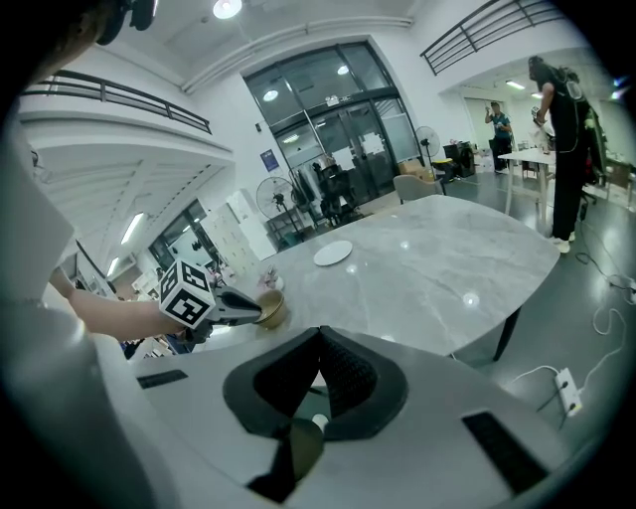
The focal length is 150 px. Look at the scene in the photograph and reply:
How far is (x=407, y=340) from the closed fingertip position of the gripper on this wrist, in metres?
0.203

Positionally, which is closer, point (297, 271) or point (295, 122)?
point (297, 271)

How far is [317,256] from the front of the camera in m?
0.583

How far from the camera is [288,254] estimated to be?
78.0 centimetres

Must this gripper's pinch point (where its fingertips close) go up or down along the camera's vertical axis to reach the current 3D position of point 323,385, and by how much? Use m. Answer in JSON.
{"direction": "down", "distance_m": 0.164}

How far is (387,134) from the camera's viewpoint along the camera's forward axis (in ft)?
9.984

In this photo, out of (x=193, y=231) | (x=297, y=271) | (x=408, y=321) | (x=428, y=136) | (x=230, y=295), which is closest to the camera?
(x=408, y=321)

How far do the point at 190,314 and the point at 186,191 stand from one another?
14.860 feet

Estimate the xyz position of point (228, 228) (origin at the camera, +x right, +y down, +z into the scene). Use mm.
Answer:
(-2082, -593, 3099)

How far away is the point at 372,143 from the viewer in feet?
10.392

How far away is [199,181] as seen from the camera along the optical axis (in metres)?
2.846

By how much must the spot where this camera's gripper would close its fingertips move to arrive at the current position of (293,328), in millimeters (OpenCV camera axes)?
(-55, 128, 233)

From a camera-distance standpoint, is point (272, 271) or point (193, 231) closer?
point (272, 271)

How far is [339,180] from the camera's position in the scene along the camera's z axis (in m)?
2.276

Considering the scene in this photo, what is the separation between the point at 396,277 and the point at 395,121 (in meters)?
4.722

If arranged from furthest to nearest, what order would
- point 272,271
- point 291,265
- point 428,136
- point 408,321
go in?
point 428,136 → point 291,265 → point 272,271 → point 408,321

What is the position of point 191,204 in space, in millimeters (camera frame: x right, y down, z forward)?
(-3595, -1402, 3352)

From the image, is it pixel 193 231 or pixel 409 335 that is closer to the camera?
pixel 409 335

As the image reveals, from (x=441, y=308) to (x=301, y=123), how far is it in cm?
416.8

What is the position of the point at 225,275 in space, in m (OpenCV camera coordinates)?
(-2.613, 0.605, 3.751)

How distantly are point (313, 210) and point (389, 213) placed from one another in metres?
3.160

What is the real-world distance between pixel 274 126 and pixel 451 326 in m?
4.238

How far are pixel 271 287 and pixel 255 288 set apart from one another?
0.193 m

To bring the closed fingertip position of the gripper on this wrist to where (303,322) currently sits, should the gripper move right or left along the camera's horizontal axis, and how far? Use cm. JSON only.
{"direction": "left", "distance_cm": 3.1}

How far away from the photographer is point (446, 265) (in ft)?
0.925

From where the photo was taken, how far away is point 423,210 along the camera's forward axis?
53.8 centimetres

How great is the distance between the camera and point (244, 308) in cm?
29.2
